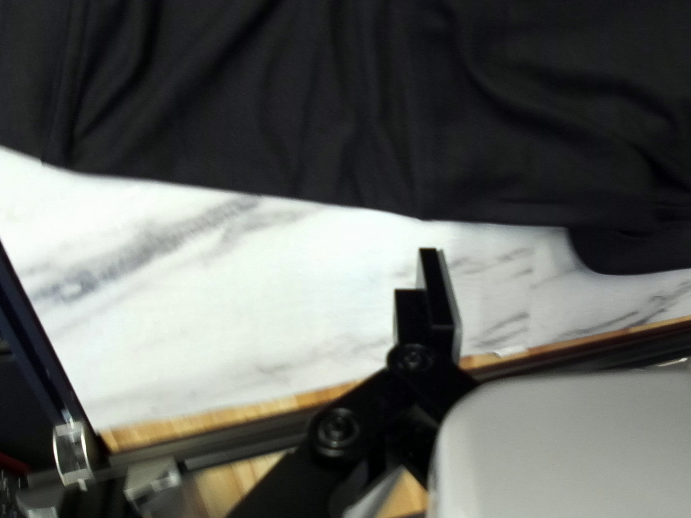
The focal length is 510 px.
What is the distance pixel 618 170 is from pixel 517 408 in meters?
0.249

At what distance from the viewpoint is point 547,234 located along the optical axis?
330 mm

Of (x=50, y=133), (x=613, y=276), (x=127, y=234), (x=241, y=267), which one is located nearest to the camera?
(x=50, y=133)

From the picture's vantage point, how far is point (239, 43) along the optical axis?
0.811ft

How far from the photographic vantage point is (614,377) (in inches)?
3.07

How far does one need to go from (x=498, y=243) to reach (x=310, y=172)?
5.25 inches

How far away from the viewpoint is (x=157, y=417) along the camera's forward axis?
0.342 meters

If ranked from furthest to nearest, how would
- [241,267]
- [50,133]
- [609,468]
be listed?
[241,267], [50,133], [609,468]

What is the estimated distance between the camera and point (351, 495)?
94 millimetres

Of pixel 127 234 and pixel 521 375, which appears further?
pixel 521 375

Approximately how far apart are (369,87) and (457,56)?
0.162ft

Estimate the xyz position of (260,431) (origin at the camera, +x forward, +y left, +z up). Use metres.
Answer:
(0.367, 0.061, -0.124)

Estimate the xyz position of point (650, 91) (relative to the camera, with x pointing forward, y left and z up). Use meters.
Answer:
(0.268, -0.167, 0.092)

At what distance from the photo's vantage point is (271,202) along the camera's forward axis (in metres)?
0.288

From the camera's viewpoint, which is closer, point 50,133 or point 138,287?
point 50,133

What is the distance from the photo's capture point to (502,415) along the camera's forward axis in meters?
0.073

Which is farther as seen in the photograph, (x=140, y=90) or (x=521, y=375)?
(x=521, y=375)

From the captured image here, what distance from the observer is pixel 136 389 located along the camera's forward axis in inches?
12.95

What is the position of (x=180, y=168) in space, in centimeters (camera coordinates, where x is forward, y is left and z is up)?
(26.8, 8.6, 4.7)

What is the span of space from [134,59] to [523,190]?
0.214m

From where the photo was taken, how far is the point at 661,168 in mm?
298

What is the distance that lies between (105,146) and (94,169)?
1.3cm
